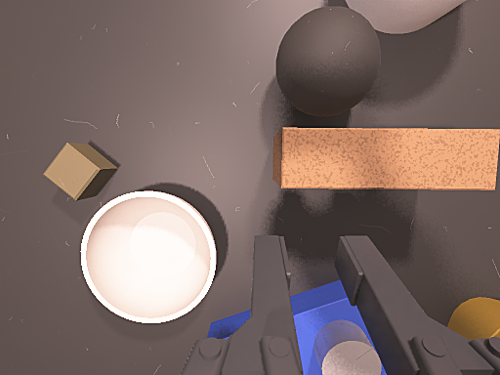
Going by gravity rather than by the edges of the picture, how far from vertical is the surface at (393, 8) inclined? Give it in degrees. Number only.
2
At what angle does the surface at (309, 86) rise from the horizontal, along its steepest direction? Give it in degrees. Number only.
49
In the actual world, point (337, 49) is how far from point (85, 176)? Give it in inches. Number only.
6.3
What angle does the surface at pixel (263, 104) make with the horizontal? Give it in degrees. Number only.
0
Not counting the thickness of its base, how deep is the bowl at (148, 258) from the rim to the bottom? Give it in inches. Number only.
1.1
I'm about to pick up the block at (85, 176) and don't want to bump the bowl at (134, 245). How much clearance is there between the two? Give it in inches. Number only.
0.7
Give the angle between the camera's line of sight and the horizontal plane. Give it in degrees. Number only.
84
